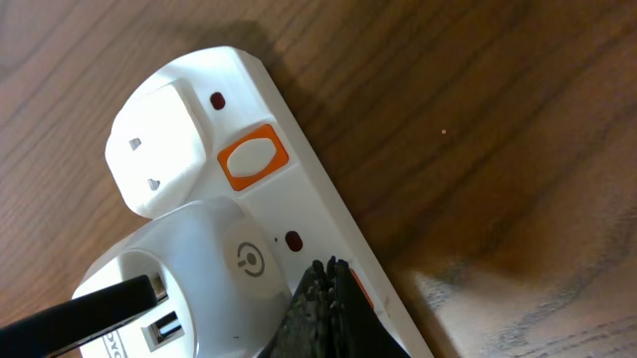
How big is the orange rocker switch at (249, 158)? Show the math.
Actual span ≈ 2.2 cm
Endpoints: (225, 173), (280, 141)
Span in the image = √((280 − 225)² + (173 − 141)²) = 64 px
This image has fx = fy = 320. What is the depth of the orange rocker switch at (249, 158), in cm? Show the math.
Depth = focal length × actual span / span in the image = 320 × 2.2 / 64 = 11.0 cm
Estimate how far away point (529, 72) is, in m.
0.098
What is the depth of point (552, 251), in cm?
9.8
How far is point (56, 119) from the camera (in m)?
0.195
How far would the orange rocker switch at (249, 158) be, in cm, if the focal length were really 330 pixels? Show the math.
Depth = focal length × actual span / span in the image = 330 × 2.2 / 64 = 11.3 cm
